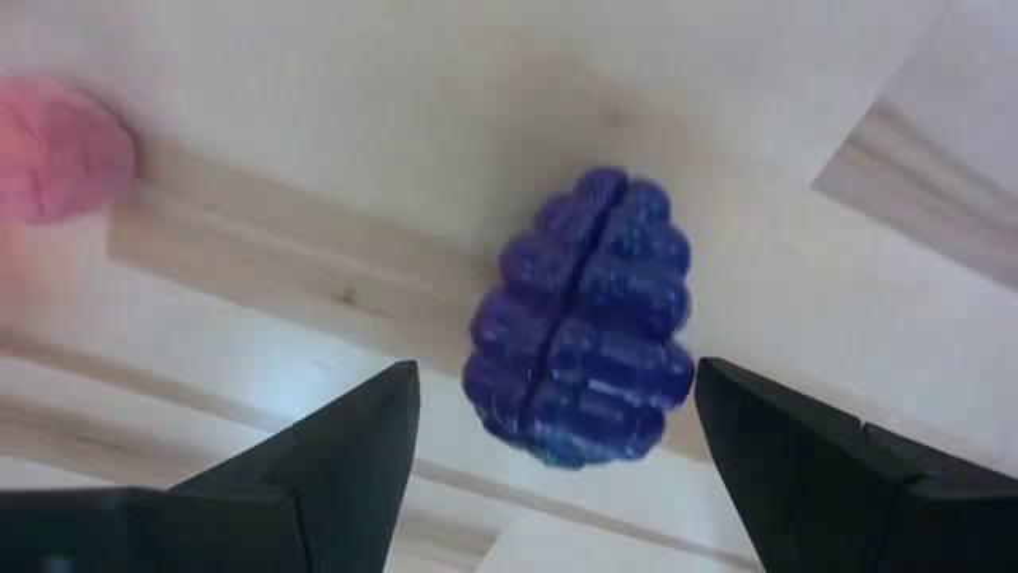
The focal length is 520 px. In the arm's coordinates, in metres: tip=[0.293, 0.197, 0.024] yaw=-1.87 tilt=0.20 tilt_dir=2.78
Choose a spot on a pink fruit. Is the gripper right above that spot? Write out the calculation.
Pink fruit: at (56, 152)
Going straight down, the gripper lands at: (561, 378)
Error right in the image ≈ -0.097 m
Error up in the image ≈ 0.043 m
Image right, in the arm's axes = (cos(yaw), sin(yaw)) = (cos(-1.87), sin(-1.87)) = (-0.295, -0.956)
Image up, in the arm's axes = (-sin(yaw), cos(yaw)) = (0.956, -0.295)
Move = error right × image right + error up × image up = -0.097 × (-0.295, -0.956) + 0.043 × (0.956, -0.295) = (0.070, 0.080) m
New position = tip + move = (0.293, 0.197) + (0.070, 0.080) = (0.363, 0.277) m
Length of the move = √(0.070² + 0.080²) = 0.106 m
Lined up (within 0.02 m)? 0.106 ≥ 0.02, so no
